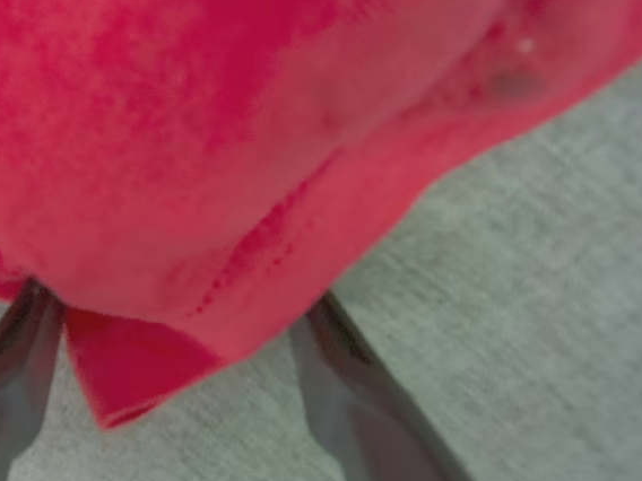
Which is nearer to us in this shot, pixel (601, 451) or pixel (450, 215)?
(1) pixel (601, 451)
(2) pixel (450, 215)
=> (2)
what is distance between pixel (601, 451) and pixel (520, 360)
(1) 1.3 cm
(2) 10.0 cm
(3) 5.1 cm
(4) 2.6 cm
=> (4)
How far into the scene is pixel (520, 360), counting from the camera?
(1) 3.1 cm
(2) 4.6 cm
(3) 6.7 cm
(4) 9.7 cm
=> (4)
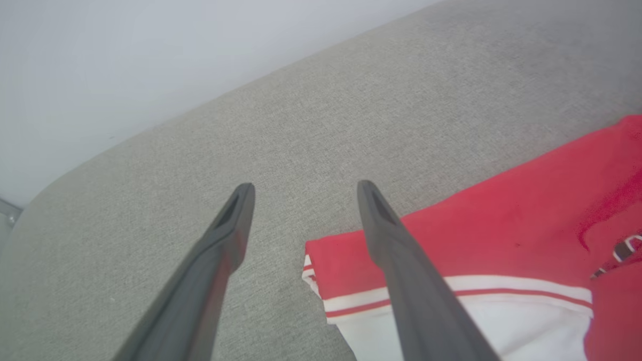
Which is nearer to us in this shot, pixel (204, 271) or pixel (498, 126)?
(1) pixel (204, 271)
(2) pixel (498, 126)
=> (1)
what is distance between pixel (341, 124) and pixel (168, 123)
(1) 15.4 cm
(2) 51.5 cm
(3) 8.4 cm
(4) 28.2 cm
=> (4)
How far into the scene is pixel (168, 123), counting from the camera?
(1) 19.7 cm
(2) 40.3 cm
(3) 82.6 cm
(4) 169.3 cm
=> (2)
